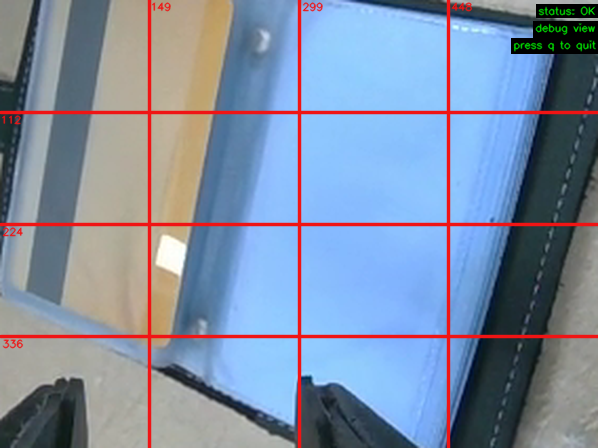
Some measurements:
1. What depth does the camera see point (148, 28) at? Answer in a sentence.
It's roughly 219 millimetres from the lens.
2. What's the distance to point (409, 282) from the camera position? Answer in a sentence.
It's about 197 millimetres away.
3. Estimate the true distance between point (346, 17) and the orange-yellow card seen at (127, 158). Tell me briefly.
Somewhere around 64 millimetres.
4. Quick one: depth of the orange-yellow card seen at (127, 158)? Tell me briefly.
224 millimetres or so.
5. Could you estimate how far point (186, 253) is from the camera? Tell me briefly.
Looks like 218 millimetres.
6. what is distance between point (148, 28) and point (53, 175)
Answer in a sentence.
I'd say 48 millimetres.
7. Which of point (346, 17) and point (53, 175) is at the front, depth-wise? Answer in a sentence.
That would be point (346, 17).
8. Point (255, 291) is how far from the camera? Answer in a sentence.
It's about 218 millimetres away.
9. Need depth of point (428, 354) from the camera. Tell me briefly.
195 millimetres.
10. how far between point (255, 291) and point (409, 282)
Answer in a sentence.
The distance is about 40 millimetres.
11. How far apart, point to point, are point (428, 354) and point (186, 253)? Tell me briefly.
Approximately 62 millimetres.
